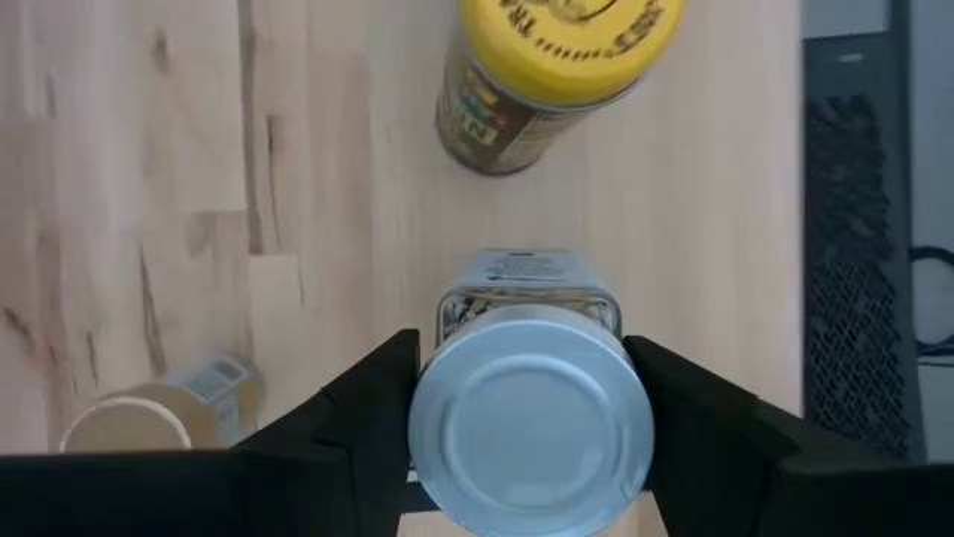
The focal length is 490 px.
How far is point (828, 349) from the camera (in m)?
0.547
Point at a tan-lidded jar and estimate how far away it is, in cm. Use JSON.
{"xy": [190, 410], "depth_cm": 23.8}
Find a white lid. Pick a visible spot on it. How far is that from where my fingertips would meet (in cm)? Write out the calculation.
Where the fingertips would meet: pixel (527, 355), depth ≈ 10.9 cm
White lid: pixel (531, 424), depth ≈ 8.6 cm
Forward = object depth - fingertip depth = 8.6 - 10.9 = -2.3 cm
Right of the fingertips ≈ -0.2 cm
Down from the fingertips ≈ 0.8 cm
Distance = sqrt(forward^2 + right^2 + down^2) = sqrt((-2.3)^2 + (-0.2)^2 + 0.8^2) = 2.4 cm
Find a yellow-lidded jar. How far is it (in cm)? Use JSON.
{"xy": [547, 57], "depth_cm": 9.9}
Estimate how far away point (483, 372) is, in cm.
8.5
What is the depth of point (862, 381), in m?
0.554
